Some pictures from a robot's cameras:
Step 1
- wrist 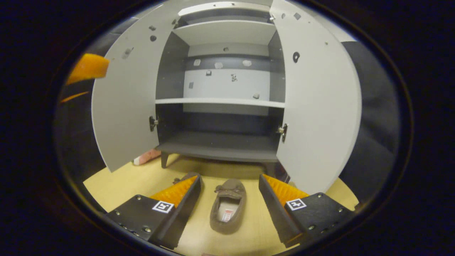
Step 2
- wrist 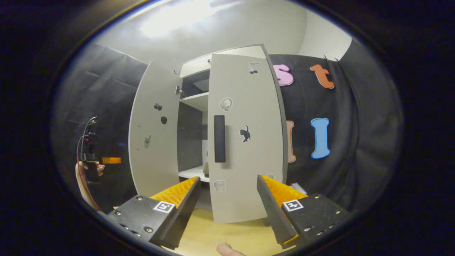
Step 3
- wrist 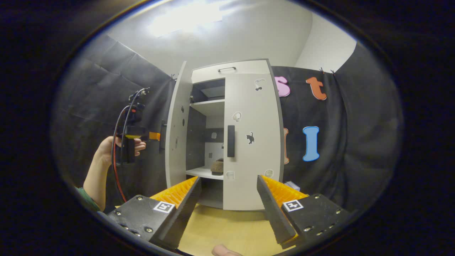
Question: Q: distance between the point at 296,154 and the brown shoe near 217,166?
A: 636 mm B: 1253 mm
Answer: A

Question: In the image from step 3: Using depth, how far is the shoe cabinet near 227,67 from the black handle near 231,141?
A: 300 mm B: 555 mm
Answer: B

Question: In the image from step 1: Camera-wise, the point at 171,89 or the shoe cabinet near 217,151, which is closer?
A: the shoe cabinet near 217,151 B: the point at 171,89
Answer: A

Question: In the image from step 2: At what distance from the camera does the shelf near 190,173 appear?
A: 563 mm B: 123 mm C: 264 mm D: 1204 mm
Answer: A

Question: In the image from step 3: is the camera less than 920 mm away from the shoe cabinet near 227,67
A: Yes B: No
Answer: A

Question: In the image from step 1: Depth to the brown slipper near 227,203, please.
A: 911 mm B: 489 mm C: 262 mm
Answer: C

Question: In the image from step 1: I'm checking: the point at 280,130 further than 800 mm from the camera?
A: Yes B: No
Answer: B

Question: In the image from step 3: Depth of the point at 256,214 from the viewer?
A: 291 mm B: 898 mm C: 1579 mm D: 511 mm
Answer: D

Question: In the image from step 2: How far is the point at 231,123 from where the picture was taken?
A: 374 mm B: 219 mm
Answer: A

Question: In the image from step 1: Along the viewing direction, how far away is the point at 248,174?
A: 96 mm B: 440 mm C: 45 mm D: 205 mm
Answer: B

